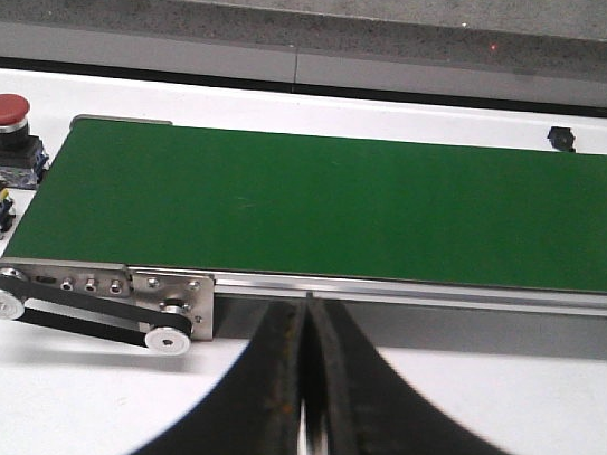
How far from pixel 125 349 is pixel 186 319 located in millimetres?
58

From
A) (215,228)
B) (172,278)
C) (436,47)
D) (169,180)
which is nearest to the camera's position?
(172,278)

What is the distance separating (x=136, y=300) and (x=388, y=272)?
0.160 meters

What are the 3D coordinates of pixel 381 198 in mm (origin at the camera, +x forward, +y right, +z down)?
(401, 57, -21)

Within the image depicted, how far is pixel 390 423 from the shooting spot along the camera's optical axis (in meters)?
0.070

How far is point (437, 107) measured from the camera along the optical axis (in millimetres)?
627

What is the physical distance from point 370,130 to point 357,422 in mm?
533

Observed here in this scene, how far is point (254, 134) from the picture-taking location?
1.450 ft

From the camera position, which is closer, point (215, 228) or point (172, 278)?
point (172, 278)

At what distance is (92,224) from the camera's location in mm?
356

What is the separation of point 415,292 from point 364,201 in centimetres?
8.0

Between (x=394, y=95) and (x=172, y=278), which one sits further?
(x=394, y=95)

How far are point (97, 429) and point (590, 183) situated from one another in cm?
39.4

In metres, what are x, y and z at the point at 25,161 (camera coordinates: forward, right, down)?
(0.453, -0.229, -0.054)

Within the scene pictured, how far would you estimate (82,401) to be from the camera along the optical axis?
1.131 feet

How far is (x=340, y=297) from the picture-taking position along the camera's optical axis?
35.3 cm

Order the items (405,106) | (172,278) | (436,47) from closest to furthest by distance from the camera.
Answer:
(172,278)
(436,47)
(405,106)

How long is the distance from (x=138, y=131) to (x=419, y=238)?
0.762 feet

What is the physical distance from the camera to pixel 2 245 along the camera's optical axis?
16.84 inches

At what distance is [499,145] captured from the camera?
583 mm

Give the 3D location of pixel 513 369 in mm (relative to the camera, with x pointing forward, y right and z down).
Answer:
(389, 147, 99)

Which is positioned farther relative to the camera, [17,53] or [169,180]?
[17,53]

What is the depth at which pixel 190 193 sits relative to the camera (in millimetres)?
386
